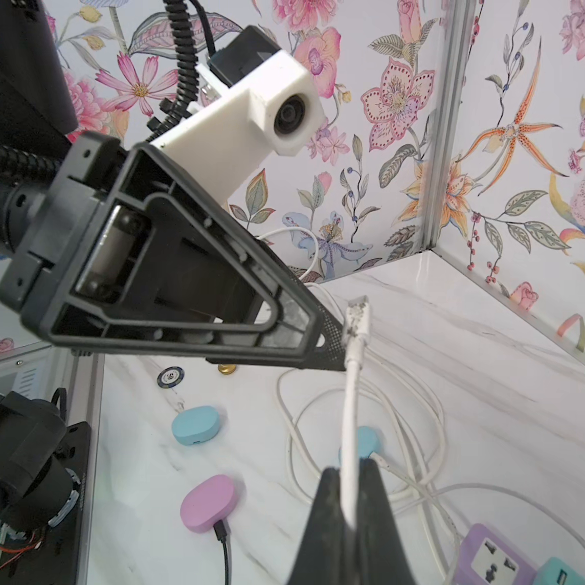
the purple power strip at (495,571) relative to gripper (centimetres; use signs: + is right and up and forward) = 15.0, -27.7, 12.0
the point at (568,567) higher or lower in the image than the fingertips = lower
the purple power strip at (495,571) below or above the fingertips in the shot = below
